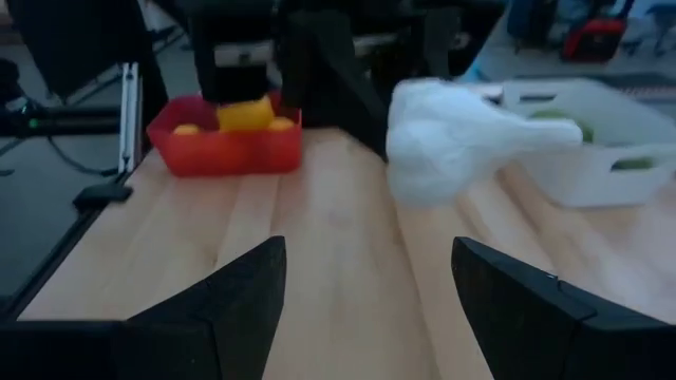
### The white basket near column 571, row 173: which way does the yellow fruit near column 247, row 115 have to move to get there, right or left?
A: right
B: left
A

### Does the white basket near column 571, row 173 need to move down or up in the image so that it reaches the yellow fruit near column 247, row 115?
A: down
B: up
B

